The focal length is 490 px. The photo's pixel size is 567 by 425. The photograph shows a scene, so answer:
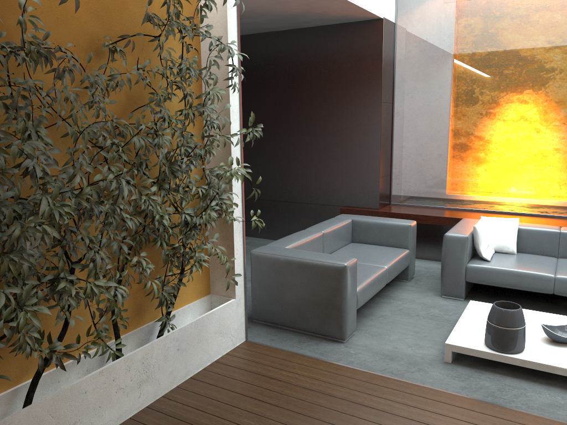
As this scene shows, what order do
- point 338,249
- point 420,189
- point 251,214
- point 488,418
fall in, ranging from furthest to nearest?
1. point 420,189
2. point 338,249
3. point 251,214
4. point 488,418

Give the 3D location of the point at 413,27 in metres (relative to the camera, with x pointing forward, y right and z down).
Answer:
(6.34, 1.68, -2.39)

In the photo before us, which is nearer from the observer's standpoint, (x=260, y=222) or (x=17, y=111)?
(x=17, y=111)

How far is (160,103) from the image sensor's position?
2973 millimetres

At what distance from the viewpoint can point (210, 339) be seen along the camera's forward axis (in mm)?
3586

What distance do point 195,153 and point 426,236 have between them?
383cm

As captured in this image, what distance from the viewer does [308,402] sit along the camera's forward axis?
3.10 meters

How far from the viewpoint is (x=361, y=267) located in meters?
4.64

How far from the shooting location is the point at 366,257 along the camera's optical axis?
4.98 m

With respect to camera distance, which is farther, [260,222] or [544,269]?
[544,269]

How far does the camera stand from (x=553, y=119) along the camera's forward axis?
5.71 meters

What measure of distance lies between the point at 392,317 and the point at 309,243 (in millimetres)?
1024

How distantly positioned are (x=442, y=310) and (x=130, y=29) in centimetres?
355

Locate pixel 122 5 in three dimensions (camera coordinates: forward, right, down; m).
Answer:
(2.97, -0.98, -1.25)

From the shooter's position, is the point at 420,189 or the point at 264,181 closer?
the point at 420,189

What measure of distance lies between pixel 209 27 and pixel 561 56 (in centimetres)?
436

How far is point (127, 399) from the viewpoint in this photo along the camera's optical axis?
9.62 feet

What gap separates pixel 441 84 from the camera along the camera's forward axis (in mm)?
6285

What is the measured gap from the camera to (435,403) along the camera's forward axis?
307 centimetres

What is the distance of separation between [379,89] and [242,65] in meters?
2.14

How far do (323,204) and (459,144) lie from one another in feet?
6.40

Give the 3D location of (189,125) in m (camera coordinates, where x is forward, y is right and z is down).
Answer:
(3.57, -0.68, -0.63)

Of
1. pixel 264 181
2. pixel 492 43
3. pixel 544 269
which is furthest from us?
pixel 264 181
